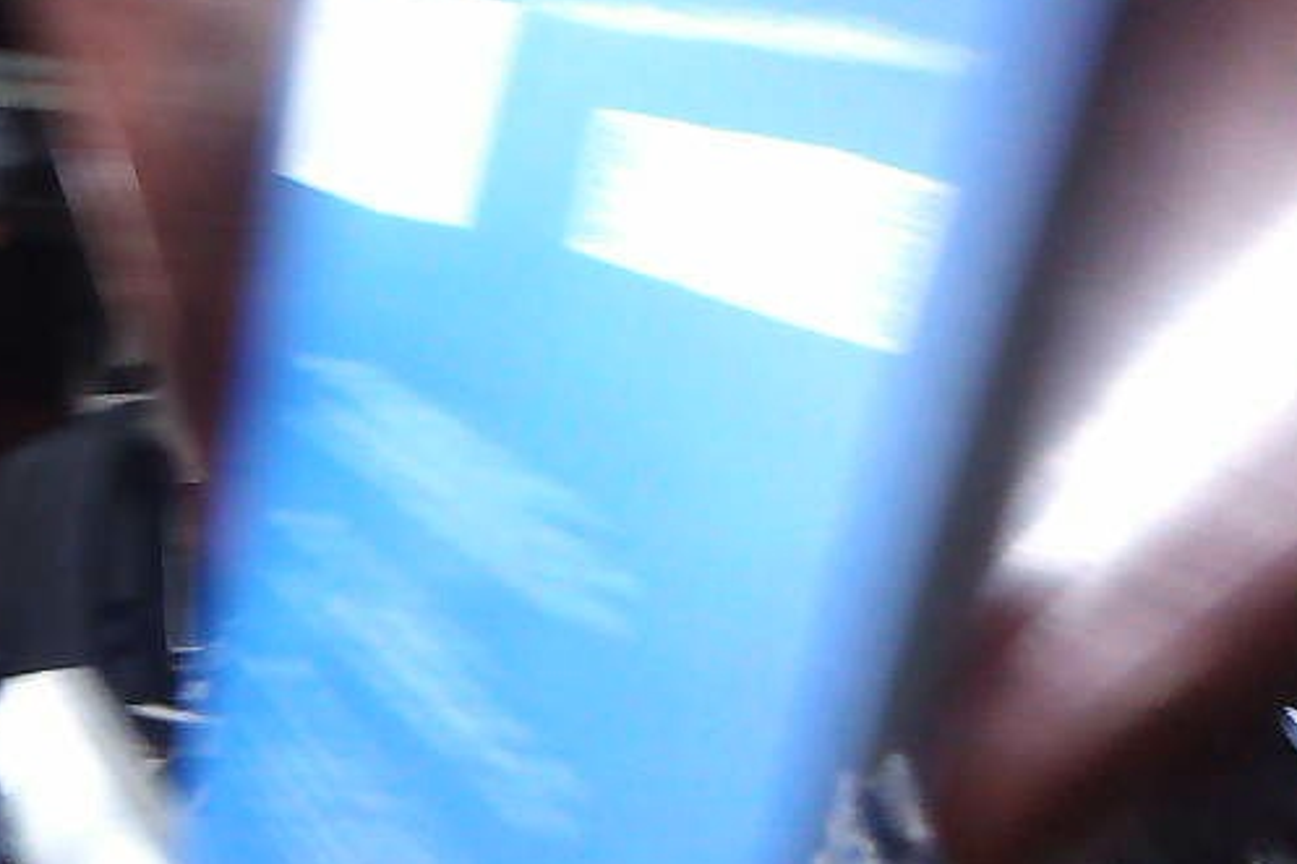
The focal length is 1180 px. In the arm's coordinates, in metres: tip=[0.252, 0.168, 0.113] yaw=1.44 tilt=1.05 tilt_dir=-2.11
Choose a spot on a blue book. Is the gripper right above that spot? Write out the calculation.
Blue book: pixel (632, 494)
Spot straight below the gripper: (785, 727)
Offset right in the picture ~ -0.030 m
Offset up in the picture ~ 0.021 m
Picture right, in the arm's axes = (cos(yaw), sin(yaw)) = (cos(1.44), sin(1.44)) = (0.130, 0.991)
Picture up, in the arm's axes = (-sin(yaw), cos(yaw)) = (-0.991, 0.130)
Move = offset right * picture right + offset up * picture up = -0.030 * (0.130, 0.991) + 0.021 * (-0.991, 0.130) = (-0.025, -0.027) m
New position = tip + move = (0.252, 0.168) + (-0.025, -0.027) = (0.227, 0.141) m
Length of the move = sqrt((-0.025)**2 + (-0.027)**2) = 0.037 m
Lined up (within 0.02 m)? 0.037 >= 0.02, so no
